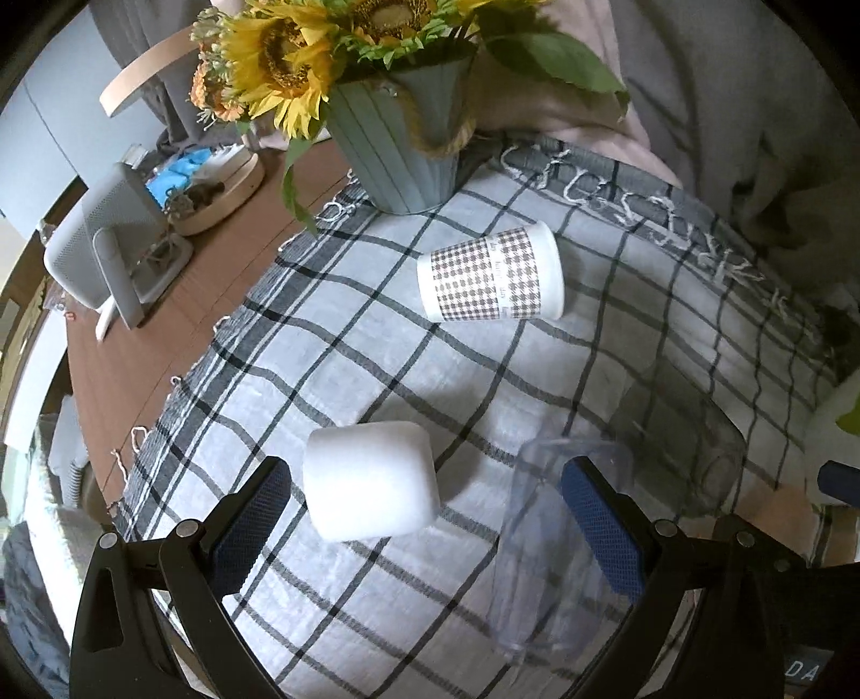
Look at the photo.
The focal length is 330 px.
**Question:** If a sheet slid horizontally across the camera's lens and covered the plain white cup @ x=368, y=476 before the houndstooth paper cup @ x=506, y=275, which side did it come in from, left or right?
**Answer:** Left.

**Question:** Suppose someone exchanges the positions of the houndstooth paper cup @ x=506, y=275 and the plain white cup @ x=368, y=476; where would the plain white cup @ x=368, y=476 sit relative to the houndstooth paper cup @ x=506, y=275 in the photo, left or right?
**Answer:** Right.

